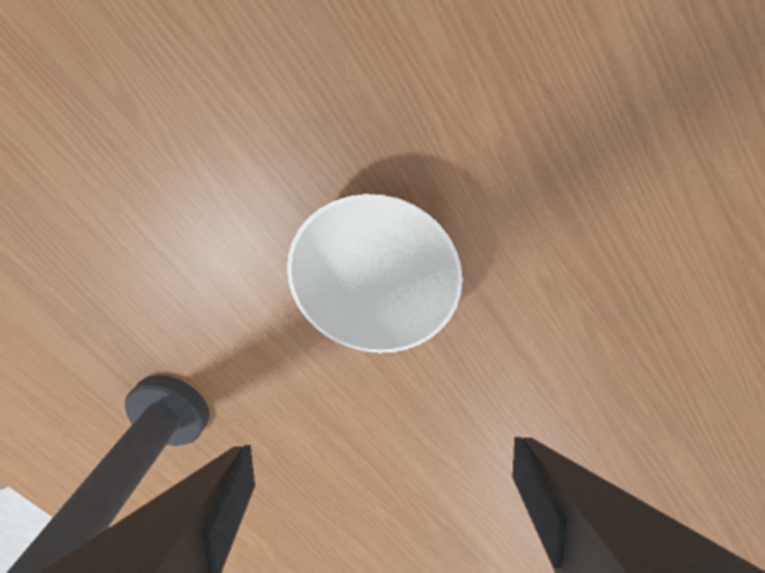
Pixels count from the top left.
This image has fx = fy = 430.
What distance along the pointing axis separates the jaws from the bowl @ (374, 273) (mm)? Roughly is fine. Answer in JSON.
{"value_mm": 256}
Estimate the straight-line distance from the gripper tips to the spot at (393, 226). Use mm. Roughly is fine. Answer in JSON.
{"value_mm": 246}
Determine whether the spot at (341, 248) is within 100 millimeters of the end-effector fingertips. Answer in JSON.
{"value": false}
how far do I still have to push forward to be even with the spot at (683, 309)
Use mm. Roughly is fine. Answer in JSON.
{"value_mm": 228}
